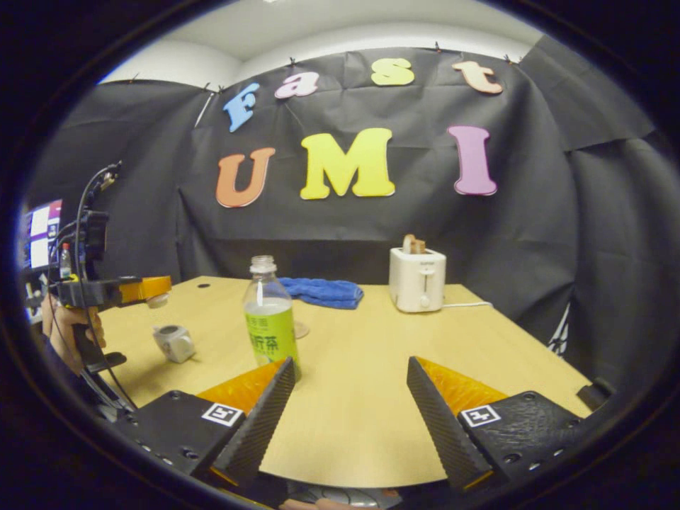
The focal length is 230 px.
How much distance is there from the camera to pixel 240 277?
38.72 inches

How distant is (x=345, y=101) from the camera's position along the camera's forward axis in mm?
787

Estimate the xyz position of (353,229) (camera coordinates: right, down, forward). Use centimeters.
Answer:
(5.0, -10.4, 81.9)

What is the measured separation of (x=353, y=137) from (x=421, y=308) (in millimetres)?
749

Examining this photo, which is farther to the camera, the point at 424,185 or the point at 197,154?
the point at 197,154

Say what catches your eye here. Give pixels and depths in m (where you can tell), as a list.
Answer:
- pale wood-grain table (353, 397): 0.258 m
- rounded lid (156, 300)

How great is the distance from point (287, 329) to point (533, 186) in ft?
3.013

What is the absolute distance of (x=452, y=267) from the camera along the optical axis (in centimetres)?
73.0

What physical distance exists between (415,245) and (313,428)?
573 millimetres

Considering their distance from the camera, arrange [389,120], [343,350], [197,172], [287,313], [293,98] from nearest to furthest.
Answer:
[287,313] < [343,350] < [389,120] < [293,98] < [197,172]

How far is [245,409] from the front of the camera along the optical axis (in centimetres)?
7.3

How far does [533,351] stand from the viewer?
27.1 cm

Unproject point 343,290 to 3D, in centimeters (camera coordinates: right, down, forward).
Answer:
(0.9, 12.0, 66.6)

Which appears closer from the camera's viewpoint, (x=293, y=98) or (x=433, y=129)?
(x=433, y=129)

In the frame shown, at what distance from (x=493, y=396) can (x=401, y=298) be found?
515 mm

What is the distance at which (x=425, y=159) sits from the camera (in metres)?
0.713

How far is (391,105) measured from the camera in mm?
730

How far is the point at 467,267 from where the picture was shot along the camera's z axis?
711 mm
